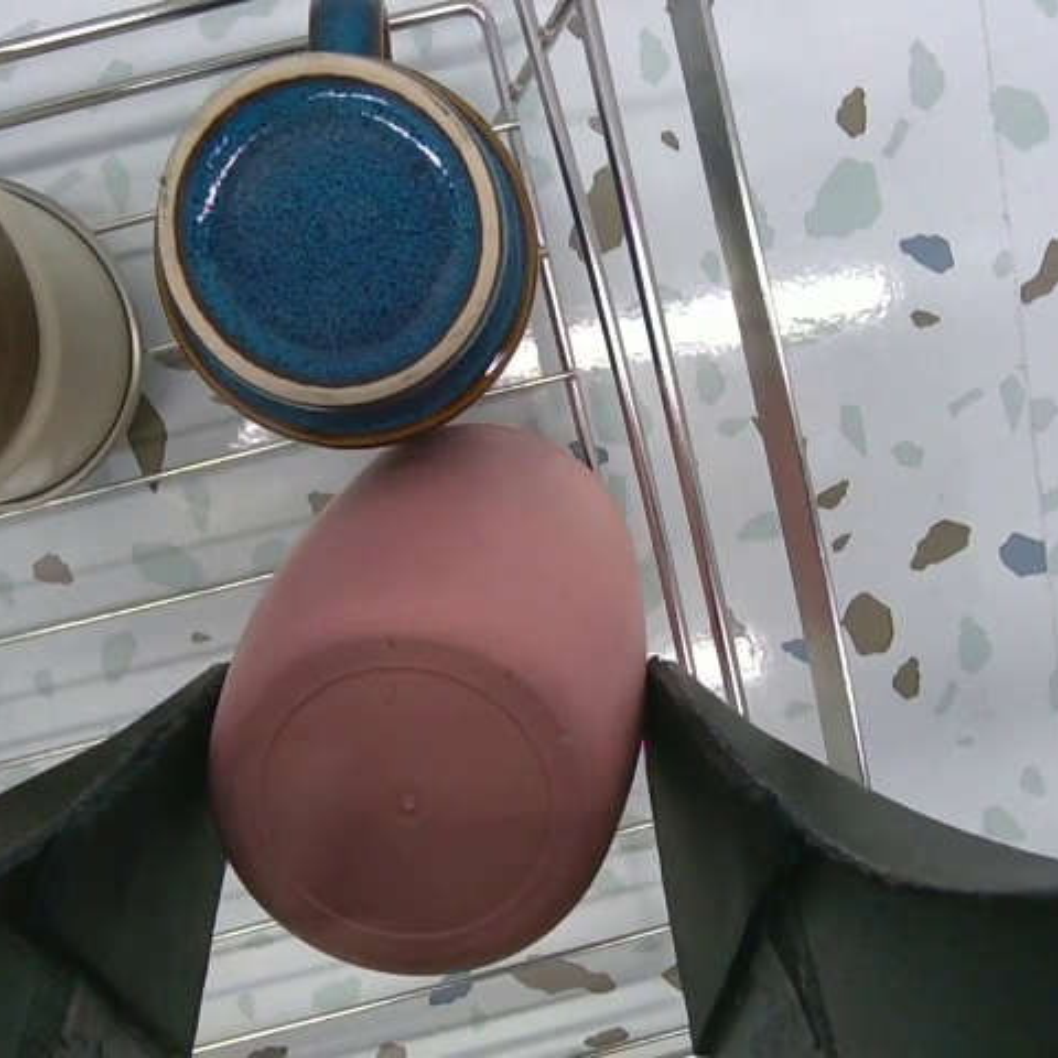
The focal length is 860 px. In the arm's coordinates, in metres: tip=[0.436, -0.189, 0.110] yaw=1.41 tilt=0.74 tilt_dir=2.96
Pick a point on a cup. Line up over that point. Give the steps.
Cup: pixel (349, 243)
Where the gripper would land: (451, 677)
Offset right in the image ≈ -0.014 m
Offset up in the image ≈ 0.070 m
Image right, in the arm's axes = (cos(yaw), sin(yaw)) = (cos(1.41), sin(1.41)) = (0.160, 0.987)
Image up, in the arm's axes = (-sin(yaw), cos(yaw)) = (-0.987, 0.160)
Move = offset right × image right + offset up × image up = -0.014 × (0.160, 0.987) + 0.070 × (-0.987, 0.160) = (-0.071, -0.003) m
New position = tip + move = (0.436, -0.189) + (-0.071, -0.003) = (0.365, -0.192) m
Length of the move = √((-0.071)² + (-0.003)²) = 0.071 m
Already lined up (within 0.02 m)? 0.071 ≥ 0.02, so no
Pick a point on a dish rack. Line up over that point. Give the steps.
Dish rack: pixel (545, 369)
Where the gripper would land: (451, 677)
Offset right in the image ≈ 0.024 m
Offset up in the image ≈ 0.061 m
Image right, in the arm's axes = (cos(yaw), sin(yaw)) = (cos(1.41), sin(1.41)) = (0.160, 0.987)
Image up, in the arm's axes = (-sin(yaw), cos(yaw)) = (-0.987, 0.160)
Move = offset right × image right + offset up × image up = 0.024 × (0.160, 0.987) + 0.061 × (-0.987, 0.160) = (-0.056, 0.033) m
New position = tip + move = (0.436, -0.189) + (-0.056, 0.033) = (0.380, -0.156) m
Length of the move = √((-0.056)² + 0.033²) = 0.065 m
Already lined up (within 0.02 m)? 0.065 ≥ 0.02, so no
